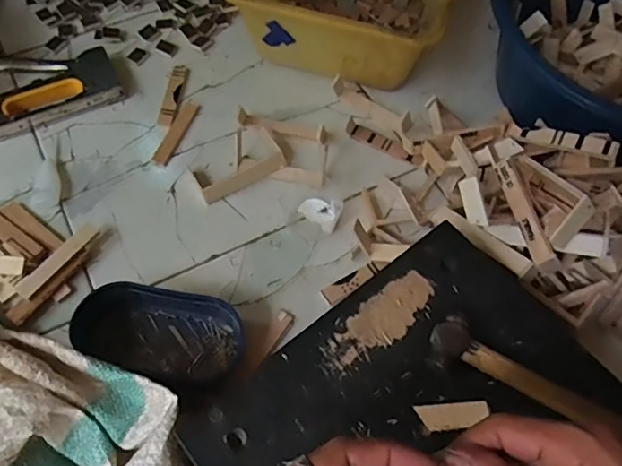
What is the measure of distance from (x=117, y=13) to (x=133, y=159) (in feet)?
0.779

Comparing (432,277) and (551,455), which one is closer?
(551,455)

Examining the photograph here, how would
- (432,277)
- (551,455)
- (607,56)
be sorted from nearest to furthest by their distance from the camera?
(551,455), (432,277), (607,56)

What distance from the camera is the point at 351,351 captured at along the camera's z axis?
412 mm

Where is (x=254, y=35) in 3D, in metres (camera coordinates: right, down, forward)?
(-0.071, -0.246, 0.682)

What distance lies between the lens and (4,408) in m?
0.395

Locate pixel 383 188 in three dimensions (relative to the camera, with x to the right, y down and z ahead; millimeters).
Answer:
(84, -52, 640)

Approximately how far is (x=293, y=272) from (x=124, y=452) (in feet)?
0.799

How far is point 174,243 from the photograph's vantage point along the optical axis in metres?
0.594

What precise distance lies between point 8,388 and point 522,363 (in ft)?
1.255

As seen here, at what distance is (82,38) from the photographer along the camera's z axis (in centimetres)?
72.0

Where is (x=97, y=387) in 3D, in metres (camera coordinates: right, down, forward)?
(-0.170, 0.123, 0.436)

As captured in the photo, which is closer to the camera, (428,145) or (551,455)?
(551,455)

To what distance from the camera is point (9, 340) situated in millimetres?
423

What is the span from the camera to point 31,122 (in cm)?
64.9

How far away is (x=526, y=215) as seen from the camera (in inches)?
19.40

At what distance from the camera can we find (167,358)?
52.8 cm

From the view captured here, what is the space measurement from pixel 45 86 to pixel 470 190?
0.503 metres

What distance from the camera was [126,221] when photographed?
0.604m

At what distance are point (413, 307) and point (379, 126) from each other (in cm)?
31.6

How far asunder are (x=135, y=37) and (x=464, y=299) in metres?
0.554

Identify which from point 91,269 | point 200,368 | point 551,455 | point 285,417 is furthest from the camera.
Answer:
point 91,269
